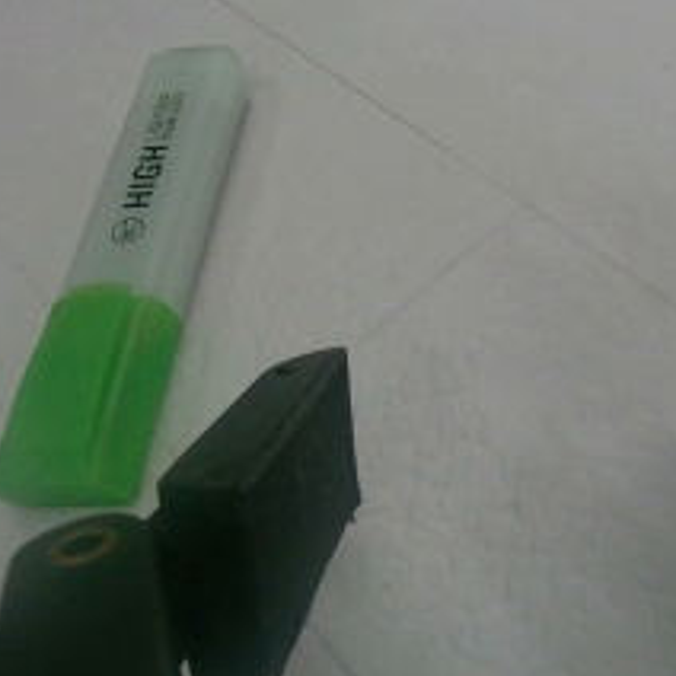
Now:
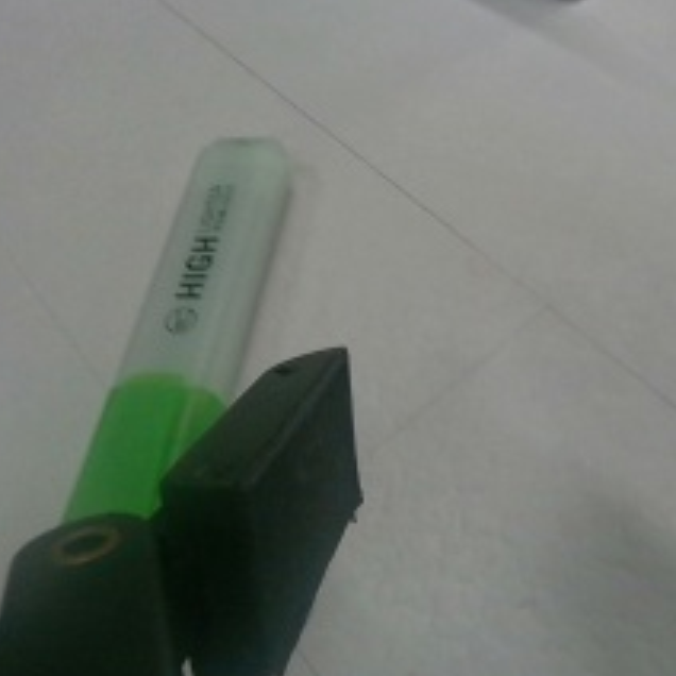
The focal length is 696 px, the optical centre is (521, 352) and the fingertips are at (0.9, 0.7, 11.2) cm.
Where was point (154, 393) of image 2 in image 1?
[100, 304]
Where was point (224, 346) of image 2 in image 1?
[177, 256]
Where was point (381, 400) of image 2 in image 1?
[348, 307]
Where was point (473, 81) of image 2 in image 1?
out of view
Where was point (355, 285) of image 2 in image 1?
[319, 194]
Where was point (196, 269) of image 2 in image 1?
[144, 178]
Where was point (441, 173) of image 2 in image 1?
[408, 77]
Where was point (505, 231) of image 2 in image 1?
[478, 131]
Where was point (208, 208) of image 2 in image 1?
[157, 117]
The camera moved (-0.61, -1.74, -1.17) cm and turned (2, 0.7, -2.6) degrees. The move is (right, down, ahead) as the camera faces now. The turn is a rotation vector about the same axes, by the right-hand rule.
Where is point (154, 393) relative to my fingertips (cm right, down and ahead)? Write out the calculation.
Same point in image 1: (100, 304)
Lens distortion: small
Without the rotation = (100, 304) rotated by (-2, -0.7, 2.6) degrees = (91, 309)
Disparity in y = 309 - 393 = -84 px
Pixels from centre = 309 - 352 = -43 px
Depth = (focal length · move down - pixels from centre · move ahead) / disparity = (696 · (-1.74) - (-43) · (-1.17)) / (-84) = (-1211.04 - 50.31) / (-84) = -1261.35 / (-84) = 15.0 cm
Right of the camera = (x - centre x) · depth / focal length = (154 - 521) · 15.0 / 696 = -7.9 cm
Down from the camera = (y - centre y) · depth / focal length = (393 - 352) · 15.0 / 696 = 0.9 cm
From the fingertips = (right, down, depth) - fingertips = (-7.9, 0.9, 15.0) - (0.9, 0.7, 11.2) = (-8.8, 0.2, 3.8) cm
Between the fingers? no
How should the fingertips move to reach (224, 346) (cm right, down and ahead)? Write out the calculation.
Same point in image 1: (177, 256)
Lens distortion: small
Without the rotation = (177, 256) rotated by (-2, -0.7, 2.6) degrees = (172, 264)
Disparity in y = 264 - 346 = -82 px
Pixels from centre = 264 - 352 = -88 px
Depth = (focal length · move down - pixels from centre · move ahead) / disparity = (696 · (-1.74) - (-88) · (-1.17)) / (-82) = (-1211.04 - 102.96) / (-82) = -1314 / (-82) = 16.0 cm
Right of the camera = (x - centre x) · depth / focal length = (224 - 521) · 16.0 / 696 = -6.8 cm
Down from the camera = (y - centre y) · depth / focal length = (346 - 352) · 16.0 / 696 = -0.1 cm
From the fingertips = (right, down, depth) - fingertips = (-6.8, -0.1, 16.0) - (0.9, 0.7, 11.2) = (-7.7, -0.8, 4.8) cm
Between the fingers? no
